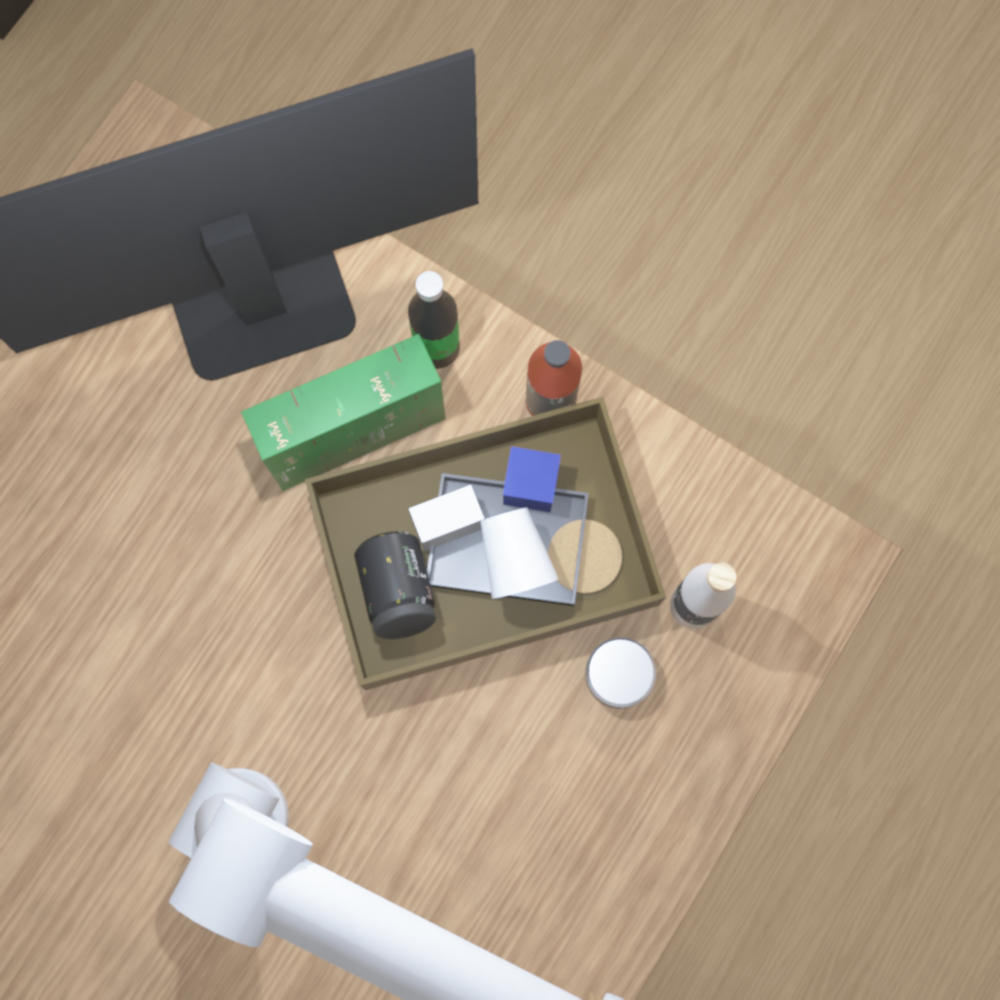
[request] What's the range from the camera to point (139, 720)? Measure in m.
[reply] 1.78
[request] what depth is point (398, 662) at
Measure in m.
[reply] 1.79
[request] distance from camera to the can @ (620, 673)? Measure in m.
[reply] 1.76
[request] What's the depth to point (96, 285)? Measure in m.
[reply] 1.67
[request] Work out how far the coaster @ (592, 557) is from the camera's viewpoint. Measure in m.
[reply] 1.81
[request] Of point (523, 82) and the monitor @ (242, 220), which has the smaller depth?
[reply] monitor @ (242, 220)
[request] The box @ (347, 413) closer than 1 meter to the lens? Return a boolean.
[reply] false
[request] Estimate how far from the lens point (138, 566) is. Measure in m.
[reply] 1.82
